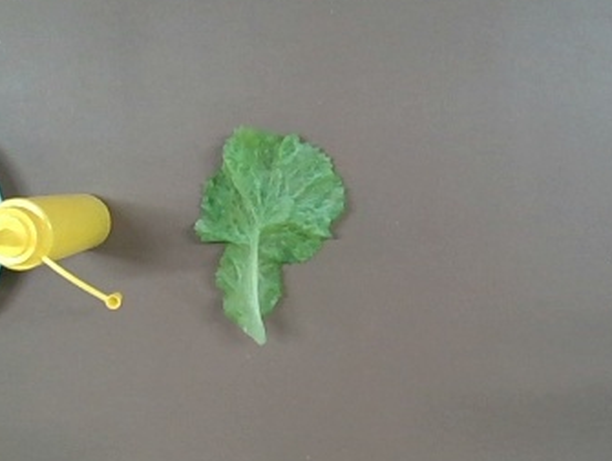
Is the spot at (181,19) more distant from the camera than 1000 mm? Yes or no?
No

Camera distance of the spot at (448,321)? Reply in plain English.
It's about 598 mm away.

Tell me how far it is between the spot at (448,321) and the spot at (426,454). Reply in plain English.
120 mm or so.

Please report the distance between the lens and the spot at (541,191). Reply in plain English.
It's roughly 587 mm from the lens.

